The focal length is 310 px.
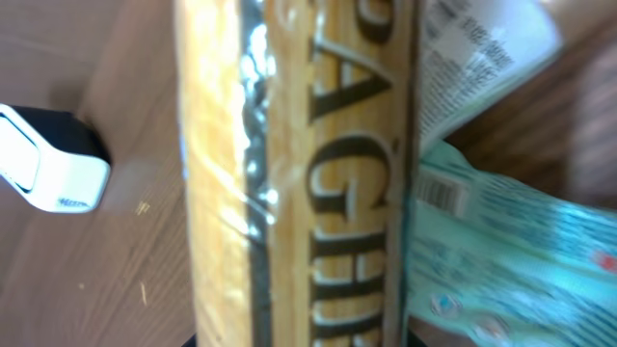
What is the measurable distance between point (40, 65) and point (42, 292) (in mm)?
389

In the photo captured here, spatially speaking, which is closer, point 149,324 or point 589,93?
point 589,93

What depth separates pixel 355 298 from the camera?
6.4cm

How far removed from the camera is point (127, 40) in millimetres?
360

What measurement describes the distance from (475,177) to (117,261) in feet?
1.271

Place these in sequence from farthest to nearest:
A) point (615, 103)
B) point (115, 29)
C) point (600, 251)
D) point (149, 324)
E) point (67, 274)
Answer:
point (67, 274)
point (115, 29)
point (149, 324)
point (615, 103)
point (600, 251)

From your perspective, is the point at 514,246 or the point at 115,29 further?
the point at 115,29

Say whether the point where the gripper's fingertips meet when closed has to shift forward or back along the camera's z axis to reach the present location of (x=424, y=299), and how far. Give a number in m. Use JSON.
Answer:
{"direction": "forward", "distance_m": 0.039}

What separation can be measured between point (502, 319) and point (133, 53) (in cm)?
40.4

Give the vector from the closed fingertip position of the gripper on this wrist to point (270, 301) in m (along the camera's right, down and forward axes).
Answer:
(-0.006, -0.010, -0.035)

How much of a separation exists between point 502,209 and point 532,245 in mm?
15

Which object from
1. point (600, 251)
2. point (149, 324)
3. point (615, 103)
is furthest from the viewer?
point (149, 324)

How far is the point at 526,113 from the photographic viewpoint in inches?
5.13

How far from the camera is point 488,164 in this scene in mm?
138

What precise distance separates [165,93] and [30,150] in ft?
0.583

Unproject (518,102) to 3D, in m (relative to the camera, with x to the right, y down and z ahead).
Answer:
(0.091, -0.030, 0.132)

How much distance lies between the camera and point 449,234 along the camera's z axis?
0.412 ft

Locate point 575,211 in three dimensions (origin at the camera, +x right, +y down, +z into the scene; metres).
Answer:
(0.085, 0.012, 0.097)

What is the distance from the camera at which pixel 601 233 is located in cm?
9.3

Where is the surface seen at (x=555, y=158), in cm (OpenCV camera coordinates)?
(10.1, -0.5, 12.4)

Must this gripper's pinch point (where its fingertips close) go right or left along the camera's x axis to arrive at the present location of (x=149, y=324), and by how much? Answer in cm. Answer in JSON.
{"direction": "left", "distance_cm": 15.8}

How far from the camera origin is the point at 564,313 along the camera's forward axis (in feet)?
0.339

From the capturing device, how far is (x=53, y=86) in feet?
1.380

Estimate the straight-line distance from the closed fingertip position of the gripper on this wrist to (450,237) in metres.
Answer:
0.067

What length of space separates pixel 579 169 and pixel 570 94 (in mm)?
29

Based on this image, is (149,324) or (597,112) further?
(149,324)

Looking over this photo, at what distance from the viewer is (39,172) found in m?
0.342
